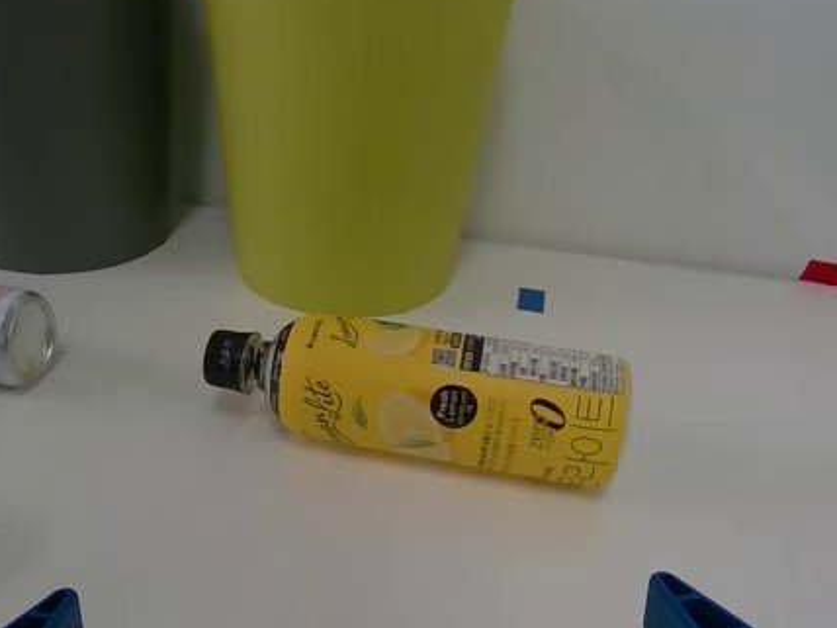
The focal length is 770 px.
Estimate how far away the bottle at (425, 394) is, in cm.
36.9
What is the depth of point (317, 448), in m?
0.394
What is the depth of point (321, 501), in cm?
36.0
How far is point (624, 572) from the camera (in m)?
0.334
